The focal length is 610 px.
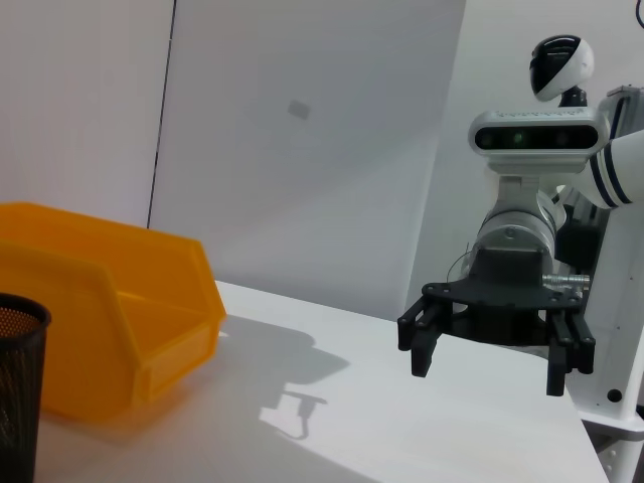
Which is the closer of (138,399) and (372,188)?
(138,399)

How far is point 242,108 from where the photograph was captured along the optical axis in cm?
87.6

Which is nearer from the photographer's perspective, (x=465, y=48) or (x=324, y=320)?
(x=324, y=320)

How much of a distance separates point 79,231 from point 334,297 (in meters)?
0.44

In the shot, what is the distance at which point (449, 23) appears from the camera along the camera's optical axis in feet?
2.74

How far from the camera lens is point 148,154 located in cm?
87.5

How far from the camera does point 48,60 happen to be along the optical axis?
638 mm

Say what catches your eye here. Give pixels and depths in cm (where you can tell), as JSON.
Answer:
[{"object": "black mesh pen holder", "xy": [16, 393]}, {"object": "yellow trash can", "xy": [101, 313], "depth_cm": 40.9}]

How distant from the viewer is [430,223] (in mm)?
2518

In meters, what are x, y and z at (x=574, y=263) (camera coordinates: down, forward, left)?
(0.057, 1.883, -0.789)

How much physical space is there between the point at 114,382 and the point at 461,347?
1.574 ft

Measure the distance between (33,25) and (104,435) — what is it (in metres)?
0.41

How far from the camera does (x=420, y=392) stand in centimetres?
60.2

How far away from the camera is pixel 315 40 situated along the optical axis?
85.0 centimetres

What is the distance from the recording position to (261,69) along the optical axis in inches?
34.04

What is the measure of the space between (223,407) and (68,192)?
0.36 meters

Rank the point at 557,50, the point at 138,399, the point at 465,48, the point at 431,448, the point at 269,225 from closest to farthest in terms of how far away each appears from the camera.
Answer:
the point at 138,399, the point at 431,448, the point at 269,225, the point at 557,50, the point at 465,48

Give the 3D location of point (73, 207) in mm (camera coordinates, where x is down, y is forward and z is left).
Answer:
(-44, 732, 286)
